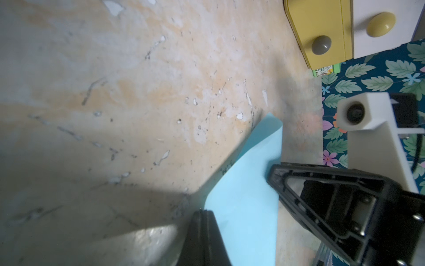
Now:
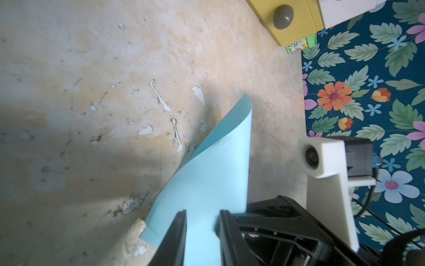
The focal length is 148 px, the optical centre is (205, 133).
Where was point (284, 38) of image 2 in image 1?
[316, 62]
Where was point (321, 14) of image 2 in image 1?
[353, 47]
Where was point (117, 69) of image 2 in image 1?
[231, 67]
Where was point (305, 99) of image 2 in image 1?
[323, 120]
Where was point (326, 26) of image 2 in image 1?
[354, 57]
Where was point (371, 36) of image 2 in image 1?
[387, 70]
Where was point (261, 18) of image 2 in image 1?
[300, 44]
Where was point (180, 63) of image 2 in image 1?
[258, 70]
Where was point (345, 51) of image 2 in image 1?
[362, 81]
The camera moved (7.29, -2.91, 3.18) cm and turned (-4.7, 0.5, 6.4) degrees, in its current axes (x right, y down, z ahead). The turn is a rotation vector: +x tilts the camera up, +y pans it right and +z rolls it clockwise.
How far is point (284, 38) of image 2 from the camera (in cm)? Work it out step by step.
Match in image 1: (316, 62)
Lens distortion: small, but non-square pixels can throw off triangulation
Depth by eye ~ 29.2 cm
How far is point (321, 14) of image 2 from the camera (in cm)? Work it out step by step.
Match in image 1: (353, 47)
Lens distortion: small, but non-square pixels can throw off triangulation
Depth by eye ~ 23.8 cm
